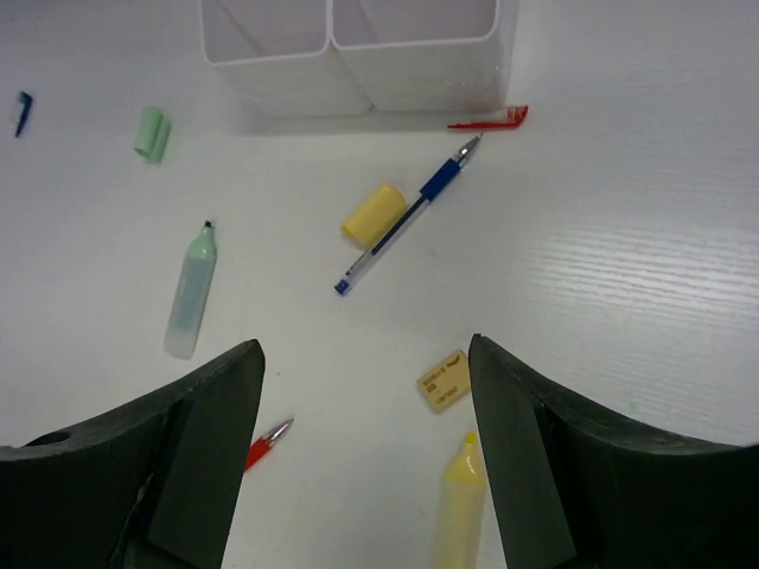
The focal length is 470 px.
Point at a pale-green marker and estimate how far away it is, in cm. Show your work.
Position in the image: (180, 340)
Endpoints: (176, 357), (209, 222)
Apparent span = √((209 − 176)² + (357 − 222)²) = 139 px
Real span ≈ 10.5 cm
Depth = focal length × real span ÷ apparent span = 470 × 10.5 ÷ 139 = 35.5 cm
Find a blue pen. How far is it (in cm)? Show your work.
Position in the image: (444, 177)
Endpoints: (337, 291), (482, 135)
Apparent span = √((482 − 337)² + (291 − 135)²) = 213 px
Real span ≈ 13.6 cm
Depth = focal length × real span ÷ apparent span = 470 × 13.6 ÷ 213 = 30.0 cm
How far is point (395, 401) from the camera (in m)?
0.288
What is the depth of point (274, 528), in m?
0.299
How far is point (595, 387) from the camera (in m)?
0.251
